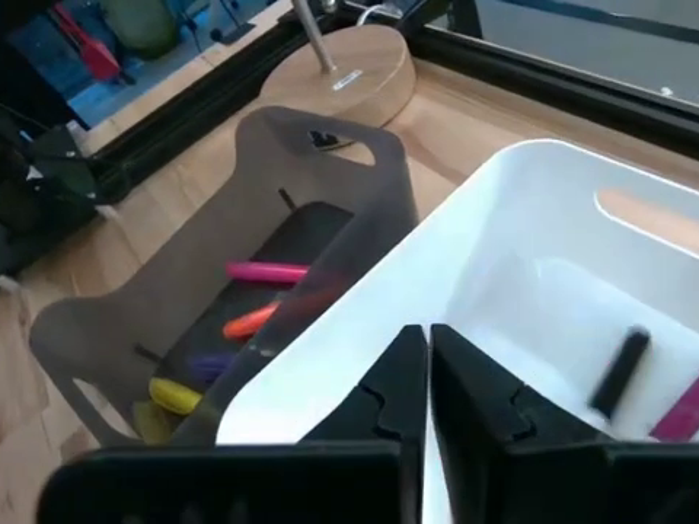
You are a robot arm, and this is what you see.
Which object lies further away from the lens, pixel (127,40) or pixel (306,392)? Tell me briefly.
Pixel (127,40) is deeper.
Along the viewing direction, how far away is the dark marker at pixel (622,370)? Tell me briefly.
Around 20.6 cm.
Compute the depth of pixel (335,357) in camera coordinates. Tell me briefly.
I'd say 20.6 cm.
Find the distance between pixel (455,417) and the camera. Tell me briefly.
Approximately 7.7 cm.
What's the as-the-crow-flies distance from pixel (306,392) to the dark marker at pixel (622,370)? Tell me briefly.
14.3 cm or so.
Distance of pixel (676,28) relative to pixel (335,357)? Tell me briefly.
roughly 195.6 cm
